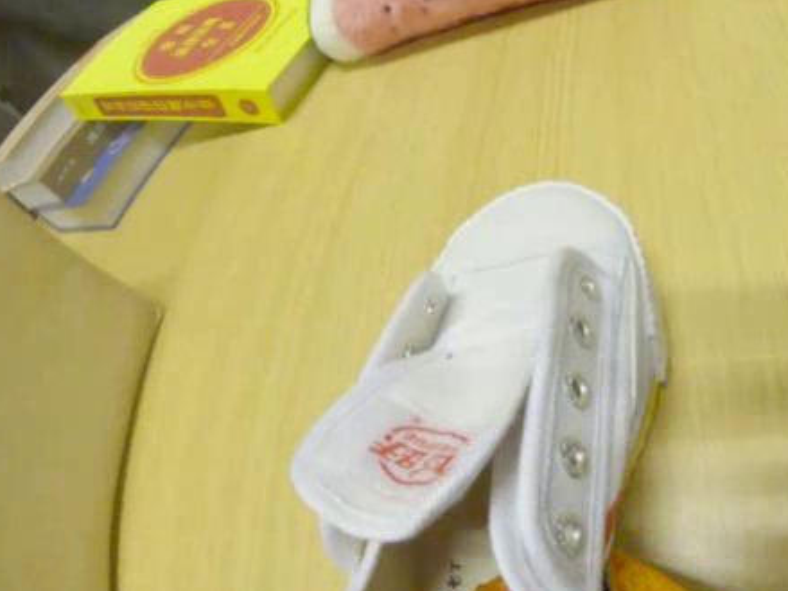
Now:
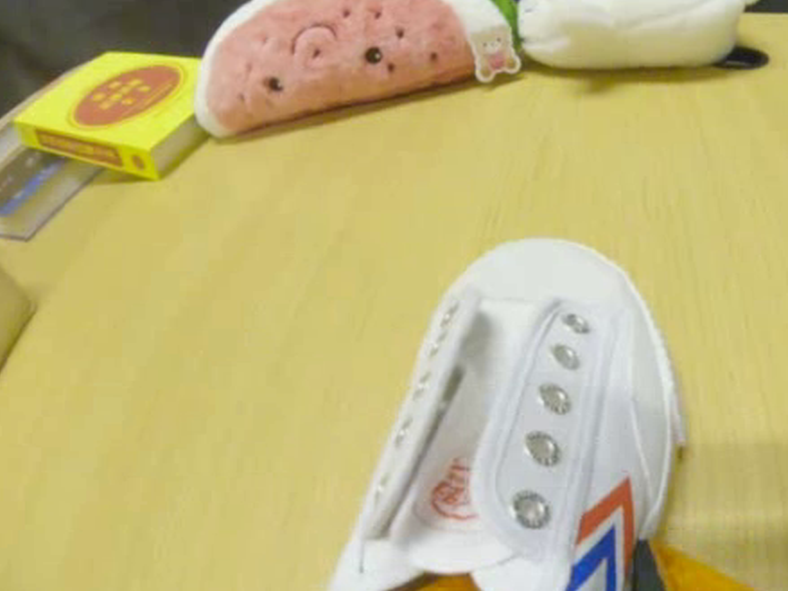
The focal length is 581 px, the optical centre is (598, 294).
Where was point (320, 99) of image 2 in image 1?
[492, 2]
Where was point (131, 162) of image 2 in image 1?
[239, 108]
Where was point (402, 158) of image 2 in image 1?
[653, 61]
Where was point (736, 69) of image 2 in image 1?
out of view
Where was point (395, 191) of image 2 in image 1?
[677, 98]
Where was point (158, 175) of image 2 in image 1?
[279, 117]
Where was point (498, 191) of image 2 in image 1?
out of view
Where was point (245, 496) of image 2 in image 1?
[713, 517]
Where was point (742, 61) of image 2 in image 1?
out of view
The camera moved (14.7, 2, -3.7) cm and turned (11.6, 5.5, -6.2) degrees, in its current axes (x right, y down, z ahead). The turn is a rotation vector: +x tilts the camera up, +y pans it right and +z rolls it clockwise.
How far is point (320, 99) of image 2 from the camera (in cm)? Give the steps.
Same point in image 1: (492, 2)
Lens distortion: too large to triangulate
Depth ~ 42.0 cm
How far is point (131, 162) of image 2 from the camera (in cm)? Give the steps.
Same point in image 1: (239, 108)
Lens distortion: too large to triangulate
Depth ~ 40.7 cm
